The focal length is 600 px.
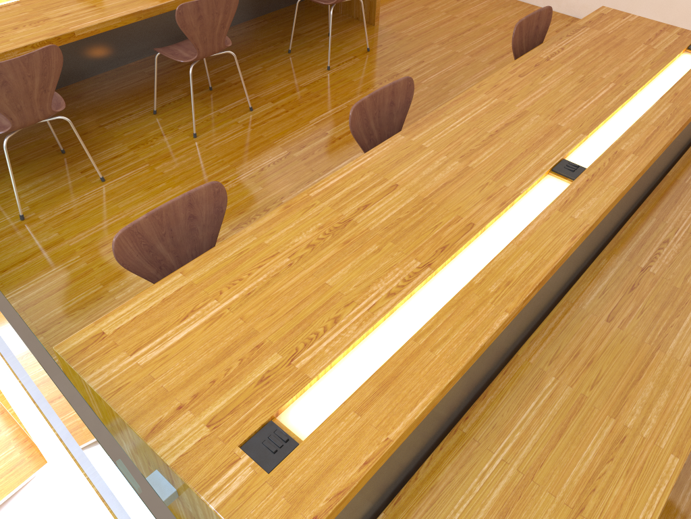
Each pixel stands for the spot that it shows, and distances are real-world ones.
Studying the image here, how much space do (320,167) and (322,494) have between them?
2.12 metres

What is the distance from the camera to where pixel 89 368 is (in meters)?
1.38

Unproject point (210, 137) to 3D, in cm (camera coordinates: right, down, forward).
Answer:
(-74, -66, 325)

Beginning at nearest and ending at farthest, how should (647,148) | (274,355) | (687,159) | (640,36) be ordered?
(274,355), (647,148), (687,159), (640,36)

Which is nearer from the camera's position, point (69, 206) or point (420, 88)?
point (69, 206)

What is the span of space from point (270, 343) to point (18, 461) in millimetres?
4650

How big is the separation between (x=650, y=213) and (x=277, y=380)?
1.78m

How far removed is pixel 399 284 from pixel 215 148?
6.19 feet

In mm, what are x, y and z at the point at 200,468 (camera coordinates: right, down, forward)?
(-293, 422, 1210)

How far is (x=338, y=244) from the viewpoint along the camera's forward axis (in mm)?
1728

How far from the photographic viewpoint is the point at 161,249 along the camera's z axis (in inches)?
68.3

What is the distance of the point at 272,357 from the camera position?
1423 millimetres

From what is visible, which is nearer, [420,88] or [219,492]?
[219,492]

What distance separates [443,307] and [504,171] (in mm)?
697

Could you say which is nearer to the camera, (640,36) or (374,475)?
(374,475)

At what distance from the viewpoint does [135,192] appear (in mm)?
2867

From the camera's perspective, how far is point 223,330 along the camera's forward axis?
148cm

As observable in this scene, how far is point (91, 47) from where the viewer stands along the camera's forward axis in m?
3.63

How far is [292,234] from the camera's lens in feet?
5.76

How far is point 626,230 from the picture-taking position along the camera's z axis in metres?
2.32

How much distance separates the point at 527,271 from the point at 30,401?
1.89 metres

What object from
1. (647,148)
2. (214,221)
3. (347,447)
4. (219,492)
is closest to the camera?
(219,492)

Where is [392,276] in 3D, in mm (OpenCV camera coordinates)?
(128, 47, 1638)
